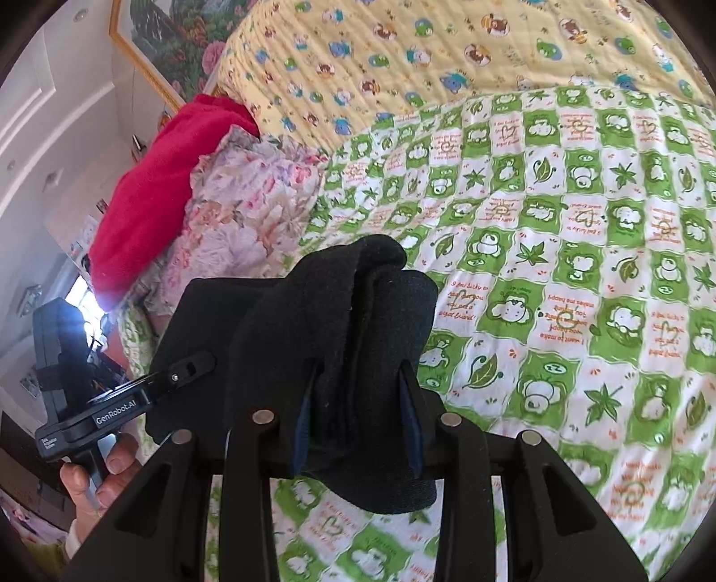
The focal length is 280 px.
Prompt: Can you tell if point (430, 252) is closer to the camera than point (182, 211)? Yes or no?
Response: Yes

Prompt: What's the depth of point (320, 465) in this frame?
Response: Roughly 11.5 cm

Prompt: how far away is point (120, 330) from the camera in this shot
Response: Roughly 45.6 cm

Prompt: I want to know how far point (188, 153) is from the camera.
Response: Roughly 42.2 cm

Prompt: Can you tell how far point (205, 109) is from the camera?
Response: Roughly 44.7 cm

